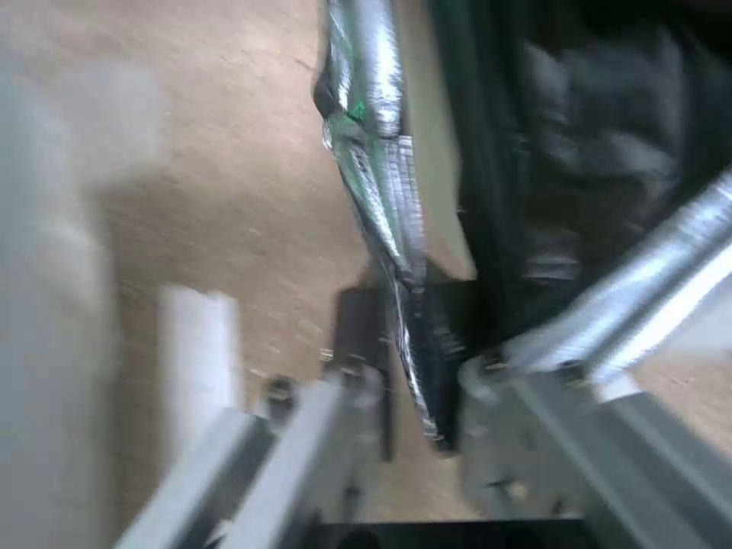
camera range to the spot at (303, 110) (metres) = 0.472
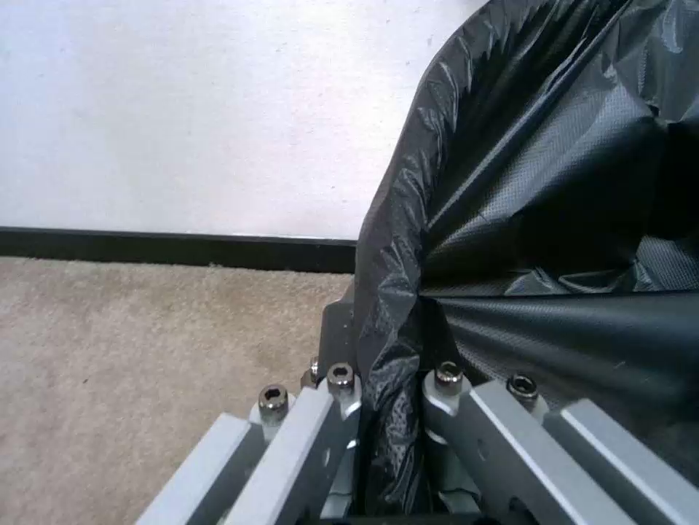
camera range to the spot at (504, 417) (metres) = 0.080
